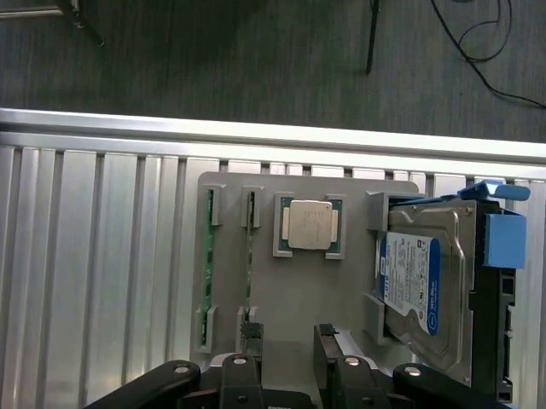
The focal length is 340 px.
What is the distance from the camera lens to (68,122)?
32.0 centimetres

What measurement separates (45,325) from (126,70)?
1077 millimetres

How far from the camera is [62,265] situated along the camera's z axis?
0.315 m

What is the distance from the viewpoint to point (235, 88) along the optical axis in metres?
1.166

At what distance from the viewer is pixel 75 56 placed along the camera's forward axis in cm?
116.2

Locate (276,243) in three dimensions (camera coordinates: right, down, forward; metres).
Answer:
(0.004, 0.031, 0.303)

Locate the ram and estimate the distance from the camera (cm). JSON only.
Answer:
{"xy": [249, 265], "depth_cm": 30.9}

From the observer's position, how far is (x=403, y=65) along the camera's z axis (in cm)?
118.8

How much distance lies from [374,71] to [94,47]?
0.991 m

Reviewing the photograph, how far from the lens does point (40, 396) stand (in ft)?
1.019

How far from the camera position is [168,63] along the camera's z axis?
1.166 m

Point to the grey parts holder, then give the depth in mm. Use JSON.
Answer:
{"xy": [281, 298], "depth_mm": 310}

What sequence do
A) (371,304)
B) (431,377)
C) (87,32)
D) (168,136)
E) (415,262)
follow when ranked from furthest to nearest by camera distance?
(87,32)
(168,136)
(371,304)
(415,262)
(431,377)

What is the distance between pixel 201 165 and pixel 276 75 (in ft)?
3.135

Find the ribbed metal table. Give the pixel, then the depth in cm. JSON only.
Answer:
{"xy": [95, 273], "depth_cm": 31.5}

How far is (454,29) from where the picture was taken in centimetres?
120.3

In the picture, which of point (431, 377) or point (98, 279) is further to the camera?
point (98, 279)

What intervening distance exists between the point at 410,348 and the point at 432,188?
0.536ft

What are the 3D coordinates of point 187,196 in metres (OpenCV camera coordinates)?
(-0.081, -0.011, 0.318)

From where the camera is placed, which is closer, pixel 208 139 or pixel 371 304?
pixel 371 304
